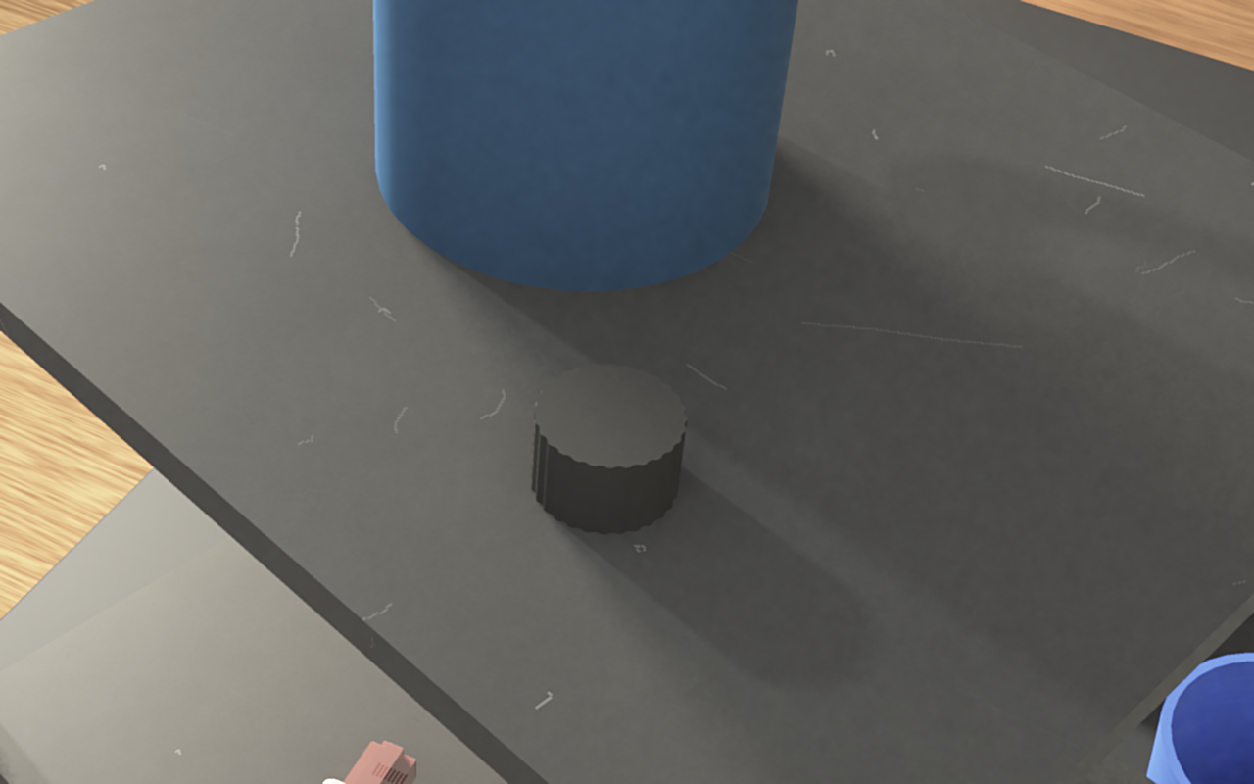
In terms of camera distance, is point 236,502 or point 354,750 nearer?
point 236,502

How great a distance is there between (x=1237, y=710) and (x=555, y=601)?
1.268 feet

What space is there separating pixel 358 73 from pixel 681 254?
8.2cm

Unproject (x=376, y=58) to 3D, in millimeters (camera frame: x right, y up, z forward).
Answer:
(-42, 56, 321)

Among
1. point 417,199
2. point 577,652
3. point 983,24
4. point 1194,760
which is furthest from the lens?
point 1194,760

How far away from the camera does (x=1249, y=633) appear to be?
73.4 cm

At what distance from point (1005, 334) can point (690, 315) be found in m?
0.053

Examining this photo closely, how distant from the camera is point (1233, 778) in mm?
610

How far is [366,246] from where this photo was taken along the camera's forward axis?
324 millimetres

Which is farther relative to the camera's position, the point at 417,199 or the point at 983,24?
the point at 983,24

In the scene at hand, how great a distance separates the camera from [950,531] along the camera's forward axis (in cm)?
28.4

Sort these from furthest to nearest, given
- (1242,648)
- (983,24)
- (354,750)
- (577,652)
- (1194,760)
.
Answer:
(1242,648)
(1194,760)
(354,750)
(983,24)
(577,652)

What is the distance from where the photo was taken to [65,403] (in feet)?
6.852

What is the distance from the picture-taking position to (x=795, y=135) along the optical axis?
0.359 meters

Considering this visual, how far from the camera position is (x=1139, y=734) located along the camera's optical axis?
693 millimetres

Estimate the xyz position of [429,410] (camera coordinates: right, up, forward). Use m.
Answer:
(-0.030, -0.003, 0.295)

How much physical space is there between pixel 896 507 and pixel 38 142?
165 millimetres

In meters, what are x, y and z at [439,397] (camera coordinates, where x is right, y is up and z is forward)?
(-0.029, -0.001, 0.298)

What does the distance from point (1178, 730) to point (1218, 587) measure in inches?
12.74

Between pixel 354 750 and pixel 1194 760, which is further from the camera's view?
pixel 1194 760

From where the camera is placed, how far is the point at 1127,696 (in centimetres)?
26.3

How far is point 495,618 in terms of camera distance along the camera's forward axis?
0.265 metres
